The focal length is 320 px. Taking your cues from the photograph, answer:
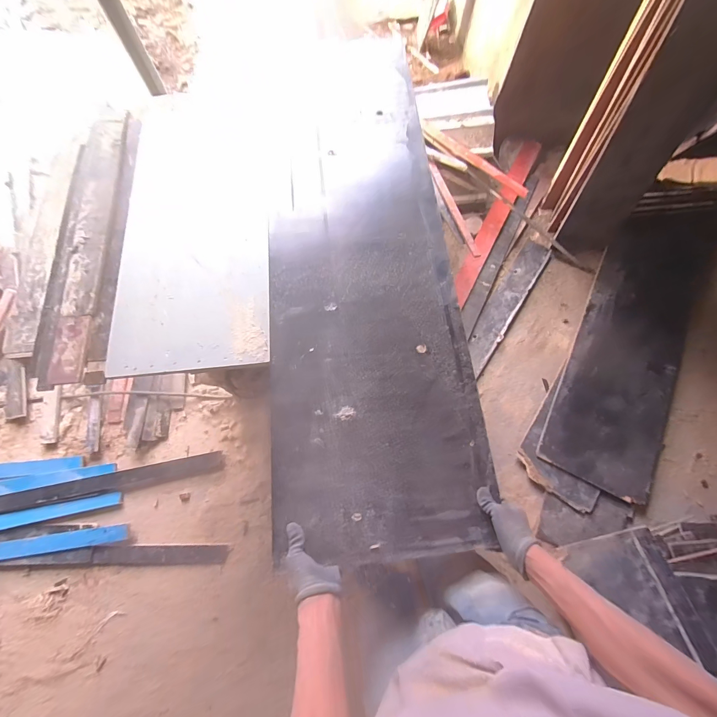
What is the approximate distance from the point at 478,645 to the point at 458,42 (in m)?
2.972

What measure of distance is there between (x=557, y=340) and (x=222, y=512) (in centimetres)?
183.5

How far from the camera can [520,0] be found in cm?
139.4

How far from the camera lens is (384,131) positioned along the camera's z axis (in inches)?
35.95

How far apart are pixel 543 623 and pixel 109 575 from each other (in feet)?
5.504

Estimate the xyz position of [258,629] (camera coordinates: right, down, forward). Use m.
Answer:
(-0.423, 1.145, 1.346)

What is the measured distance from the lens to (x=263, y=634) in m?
1.347

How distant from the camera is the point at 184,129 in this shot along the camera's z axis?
90.2cm

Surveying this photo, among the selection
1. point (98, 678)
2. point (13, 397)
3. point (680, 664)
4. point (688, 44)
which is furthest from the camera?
point (13, 397)

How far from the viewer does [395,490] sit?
0.628 m

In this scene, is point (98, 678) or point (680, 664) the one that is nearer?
point (680, 664)

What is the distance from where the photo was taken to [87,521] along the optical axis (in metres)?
1.384

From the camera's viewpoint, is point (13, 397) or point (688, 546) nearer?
point (688, 546)

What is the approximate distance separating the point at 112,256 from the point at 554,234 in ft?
6.417

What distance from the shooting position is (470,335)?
161.7 centimetres

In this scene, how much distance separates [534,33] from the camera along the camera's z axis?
4.808ft

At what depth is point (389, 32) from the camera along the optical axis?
201.7 centimetres

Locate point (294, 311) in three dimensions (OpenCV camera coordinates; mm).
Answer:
(-148, -109, 735)

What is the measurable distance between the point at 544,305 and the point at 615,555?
1.130 metres

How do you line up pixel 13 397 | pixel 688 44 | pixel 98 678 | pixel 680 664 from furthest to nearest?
pixel 13 397, pixel 98 678, pixel 688 44, pixel 680 664

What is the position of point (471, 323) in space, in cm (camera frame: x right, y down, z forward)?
(57.1, -17.7, 161.5)

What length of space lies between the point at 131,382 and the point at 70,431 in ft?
1.148

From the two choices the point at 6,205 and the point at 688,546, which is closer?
the point at 688,546
